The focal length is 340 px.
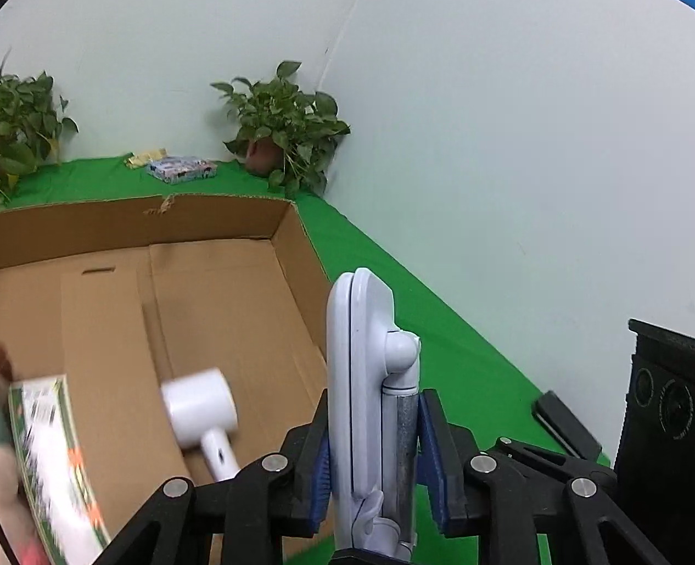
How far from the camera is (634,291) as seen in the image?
17.71 inches

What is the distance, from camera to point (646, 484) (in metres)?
0.080

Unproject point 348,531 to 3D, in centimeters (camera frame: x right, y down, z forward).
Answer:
(-0.2, 8.5, 9.3)

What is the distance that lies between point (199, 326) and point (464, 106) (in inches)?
28.73

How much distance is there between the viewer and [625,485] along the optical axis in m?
0.096

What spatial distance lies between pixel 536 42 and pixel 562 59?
0.269 feet

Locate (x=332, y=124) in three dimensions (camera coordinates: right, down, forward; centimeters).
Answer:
(-5.5, -50.5, 100.6)

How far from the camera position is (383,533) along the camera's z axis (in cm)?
9.5

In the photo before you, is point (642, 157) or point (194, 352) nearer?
point (194, 352)

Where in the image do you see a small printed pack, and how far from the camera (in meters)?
(181, 170), 0.870 meters

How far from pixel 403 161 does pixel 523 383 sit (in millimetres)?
629

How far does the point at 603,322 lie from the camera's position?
1.647 feet

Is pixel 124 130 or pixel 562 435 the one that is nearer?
pixel 562 435

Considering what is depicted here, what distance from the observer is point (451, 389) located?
0.519m

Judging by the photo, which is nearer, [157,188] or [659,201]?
[659,201]

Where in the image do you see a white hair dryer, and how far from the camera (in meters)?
(201, 413), 0.250 meters

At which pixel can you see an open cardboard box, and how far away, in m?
[283,238], 0.459 m

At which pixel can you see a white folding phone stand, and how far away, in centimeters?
[368,402], 10.0 centimeters

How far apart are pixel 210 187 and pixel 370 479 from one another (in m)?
0.969

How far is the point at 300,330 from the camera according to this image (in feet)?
1.370

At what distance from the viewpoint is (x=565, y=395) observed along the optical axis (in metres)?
0.563
